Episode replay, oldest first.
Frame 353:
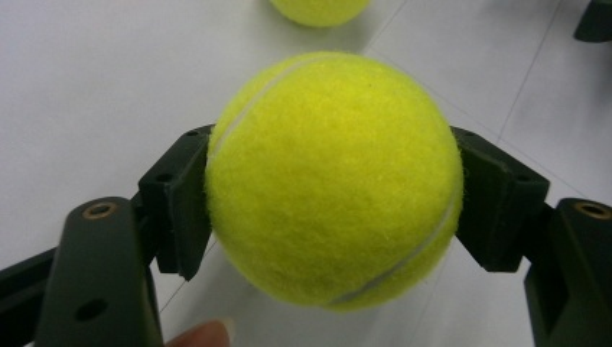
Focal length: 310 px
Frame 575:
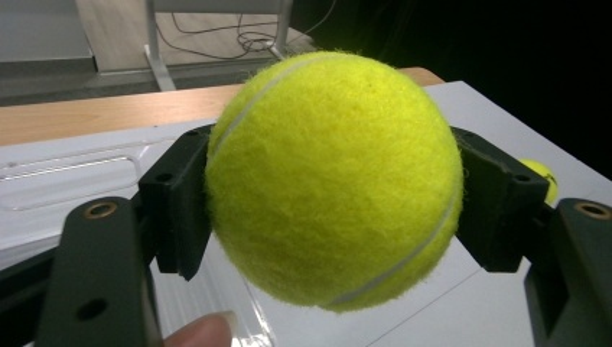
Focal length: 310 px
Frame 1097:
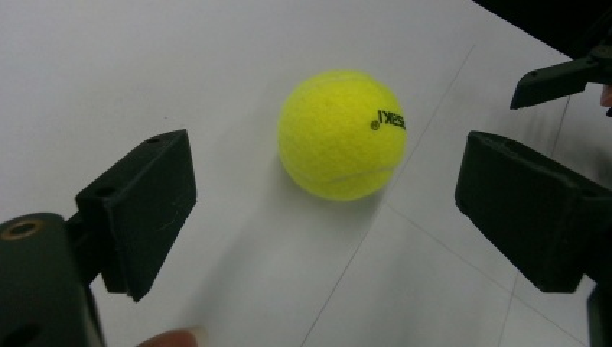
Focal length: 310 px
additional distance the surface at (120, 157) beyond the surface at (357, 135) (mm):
35
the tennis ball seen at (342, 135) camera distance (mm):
135
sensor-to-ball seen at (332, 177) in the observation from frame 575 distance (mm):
71
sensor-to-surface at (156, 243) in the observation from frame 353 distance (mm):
80
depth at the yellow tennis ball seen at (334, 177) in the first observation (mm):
71
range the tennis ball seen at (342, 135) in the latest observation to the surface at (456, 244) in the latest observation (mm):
114
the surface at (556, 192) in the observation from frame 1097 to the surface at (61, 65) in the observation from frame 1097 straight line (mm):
242
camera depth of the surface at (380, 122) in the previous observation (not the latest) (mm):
72
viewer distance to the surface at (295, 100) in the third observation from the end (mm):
74
